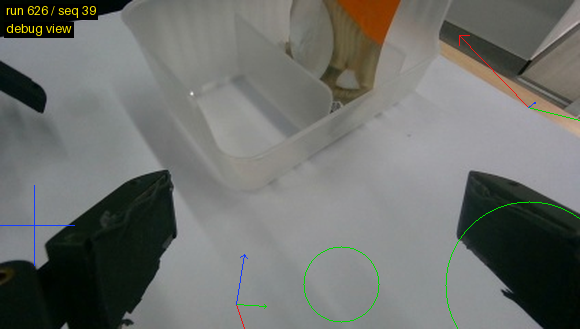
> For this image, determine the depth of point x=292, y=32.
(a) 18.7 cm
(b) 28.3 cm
(b) 28.3 cm
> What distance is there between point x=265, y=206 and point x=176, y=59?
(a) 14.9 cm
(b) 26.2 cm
(a) 14.9 cm
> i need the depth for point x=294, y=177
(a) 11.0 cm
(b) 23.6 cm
(b) 23.6 cm
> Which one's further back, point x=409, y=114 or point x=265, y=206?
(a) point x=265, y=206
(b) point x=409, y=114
(b) point x=409, y=114
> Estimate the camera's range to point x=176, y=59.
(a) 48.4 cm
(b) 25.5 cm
(b) 25.5 cm
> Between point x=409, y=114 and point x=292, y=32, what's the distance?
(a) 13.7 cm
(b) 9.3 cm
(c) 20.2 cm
(a) 13.7 cm
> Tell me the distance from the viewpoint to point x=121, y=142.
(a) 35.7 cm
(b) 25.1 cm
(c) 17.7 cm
(b) 25.1 cm
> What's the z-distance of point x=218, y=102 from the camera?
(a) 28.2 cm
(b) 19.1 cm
(a) 28.2 cm
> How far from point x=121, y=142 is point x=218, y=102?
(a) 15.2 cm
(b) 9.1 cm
(b) 9.1 cm
